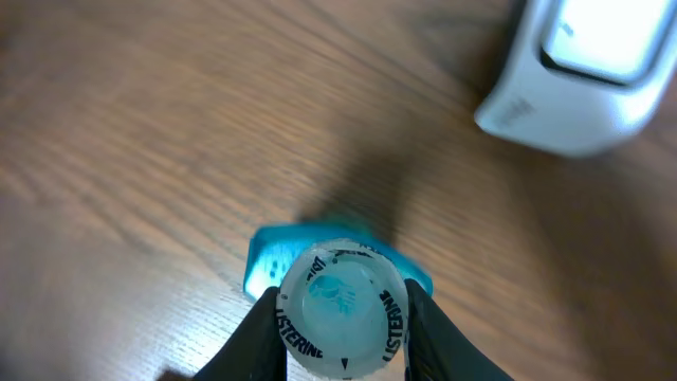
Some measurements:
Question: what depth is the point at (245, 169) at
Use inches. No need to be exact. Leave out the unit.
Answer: 10

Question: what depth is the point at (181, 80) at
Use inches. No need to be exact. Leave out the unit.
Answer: 10

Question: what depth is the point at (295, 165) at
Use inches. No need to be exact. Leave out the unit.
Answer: 10

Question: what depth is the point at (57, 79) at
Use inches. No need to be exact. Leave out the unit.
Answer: 10

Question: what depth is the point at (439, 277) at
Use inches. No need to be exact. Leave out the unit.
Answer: 10

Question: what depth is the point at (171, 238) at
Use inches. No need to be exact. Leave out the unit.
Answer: 10

